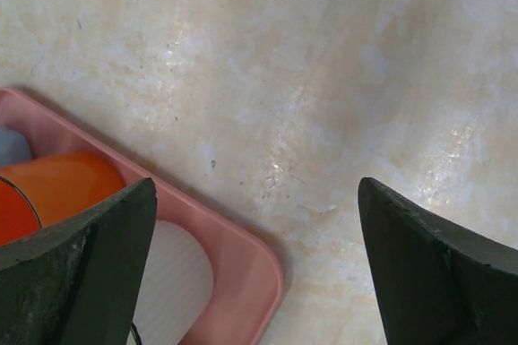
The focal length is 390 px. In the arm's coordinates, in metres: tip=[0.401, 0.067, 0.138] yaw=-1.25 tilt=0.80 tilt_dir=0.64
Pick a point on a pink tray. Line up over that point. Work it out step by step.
Pink tray: pixel (231, 323)
Going straight down, the gripper lands at: (315, 143)
Error right in the picture ≈ -0.064 m
Error up in the picture ≈ -0.147 m
Picture right, in the arm's axes = (cos(yaw), sin(yaw)) = (cos(-1.25), sin(-1.25)) = (0.315, -0.949)
Picture up, in the arm's axes = (-sin(yaw), cos(yaw)) = (0.949, 0.315)
Move = error right * picture right + error up * picture up = -0.064 * (0.315, -0.949) + (-0.147) * (0.949, 0.315) = (-0.160, 0.014) m
Target = tip + move = (0.401, 0.067) + (-0.160, 0.014) = (0.241, 0.081) m
Length of the move = sqrt((-0.160)^2 + 0.014^2) = 0.161 m
Already lined up (within 0.02 m)? 0.161 >= 0.02, so no
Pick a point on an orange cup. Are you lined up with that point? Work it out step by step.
Orange cup: pixel (9, 201)
Going straight down, the gripper lands at: (315, 143)
Error right in the picture ≈ -0.213 m
Error up in the picture ≈ -0.045 m
Picture right, in the arm's axes = (cos(yaw), sin(yaw)) = (cos(-1.25), sin(-1.25)) = (0.315, -0.949)
Picture up, in the arm's axes = (-sin(yaw), cos(yaw)) = (0.949, 0.315)
Move = error right * picture right + error up * picture up = -0.213 * (0.315, -0.949) + (-0.045) * (0.949, 0.315) = (-0.110, 0.188) m
Target = tip + move = (0.401, 0.067) + (-0.110, 0.188) = (0.291, 0.255) m
Length of the move = sqrt((-0.110)^2 + 0.188^2) = 0.218 m
Lined up (within 0.02 m)? 0.218 >= 0.02, so no
